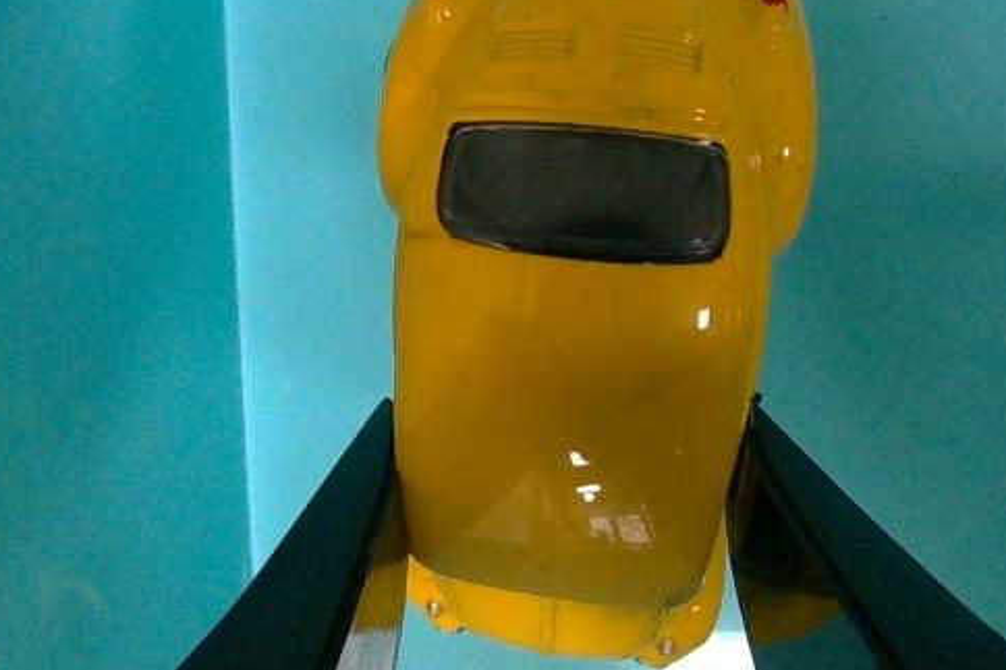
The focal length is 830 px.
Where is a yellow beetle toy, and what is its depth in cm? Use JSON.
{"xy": [590, 347], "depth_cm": 7.3}
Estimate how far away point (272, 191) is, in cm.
20.6
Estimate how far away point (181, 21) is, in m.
0.191
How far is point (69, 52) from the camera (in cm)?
16.0
